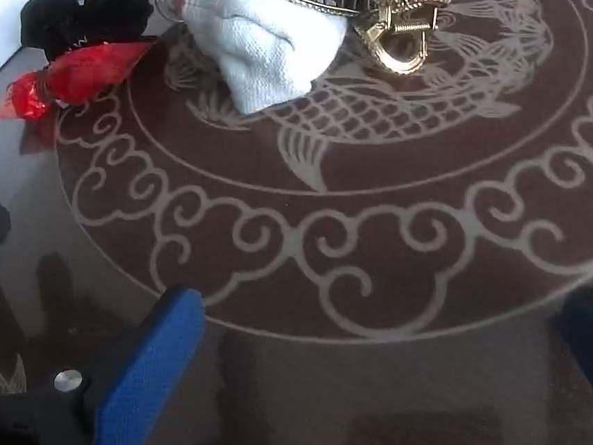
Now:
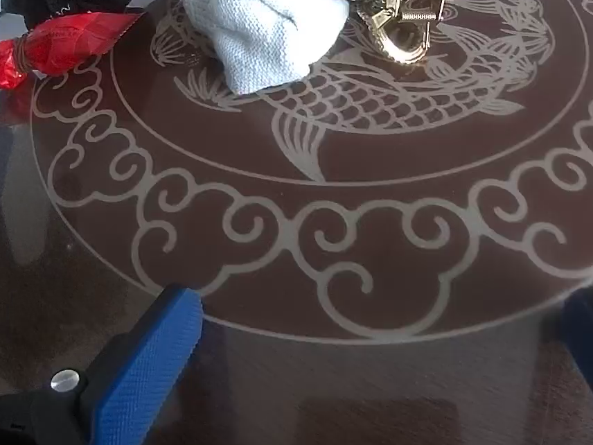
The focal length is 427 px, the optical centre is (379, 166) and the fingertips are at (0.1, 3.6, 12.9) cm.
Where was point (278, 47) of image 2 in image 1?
[276, 67]
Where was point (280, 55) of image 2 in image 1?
[279, 74]
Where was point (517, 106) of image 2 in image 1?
[514, 107]
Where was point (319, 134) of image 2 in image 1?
[322, 146]
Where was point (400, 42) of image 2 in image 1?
[397, 53]
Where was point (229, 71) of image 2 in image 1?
[235, 92]
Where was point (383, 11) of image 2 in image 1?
[376, 25]
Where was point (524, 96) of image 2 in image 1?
[522, 96]
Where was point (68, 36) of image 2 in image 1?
[85, 67]
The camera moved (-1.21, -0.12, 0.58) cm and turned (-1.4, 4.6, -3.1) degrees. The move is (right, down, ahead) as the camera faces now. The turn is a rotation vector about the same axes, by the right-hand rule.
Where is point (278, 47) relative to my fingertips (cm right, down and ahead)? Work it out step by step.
Same point in image 1: (276, 67)
Lens distortion: small
With the camera's turn undone = (276, 67) rotated by (1.4, -4.6, 3.1) degrees = (244, 47)
Shift in x = 244 - 278 = -34 px
Pixels from centre = 244 - 379 = -135 px
Depth = (focal length * move right - pixels from centre * move ahead) / shift = (427 * (-1.21) - (-135) * 0.58) / (-34) = (-516.67 - (-78.3)) / (-34) = -438.37 / (-34) = 12.9 cm
Right of the camera ~ -3.2 cm
Down from the camera ~ -3.8 cm
Offset = (right, down, depth) - fingertips = (-3.2, -3.8, 12.9) - (0.1, 3.6, 12.9) = (-3.3, -7.4, 0.0) cm
Would closing now pinch that exact spot? no
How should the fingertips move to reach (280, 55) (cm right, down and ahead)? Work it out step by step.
Same point in image 1: (279, 74)
Lens distortion: small
With the camera's turn undone = (279, 74) rotated by (1.4, -4.6, 3.1) degrees = (247, 54)
Shift in x = 247 - 280 = -33 px
Pixels from centre = 247 - 379 = -132 px
Depth = (focal length * move right - pixels from centre * move ahead) / shift = (427 * (-1.21) - (-132) * 0.58) / (-33) = (-516.67 - (-76.56)) / (-33) = -440.11 / (-33) = 13.3 cm
Right of the camera ~ -3.2 cm
Down from the camera ~ -3.6 cm
Offset = (right, down, depth) - fingertips = (-3.2, -3.6, 13.3) - (0.1, 3.6, 12.9) = (-3.3, -7.2, 0.4) cm
Would closing now pinch that exact spot? no
